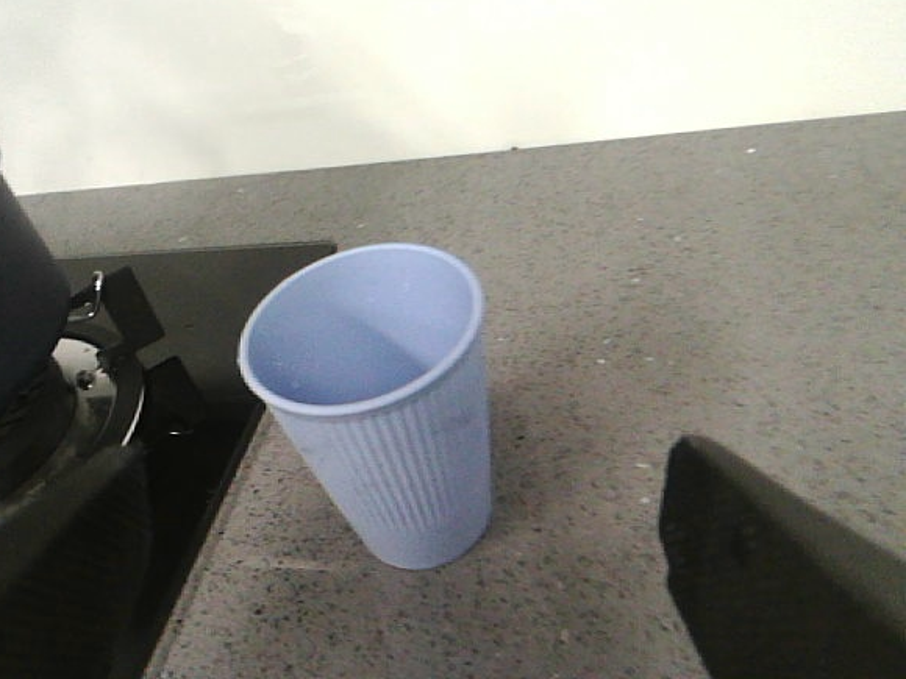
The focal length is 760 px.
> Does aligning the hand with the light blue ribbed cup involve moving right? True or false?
False.
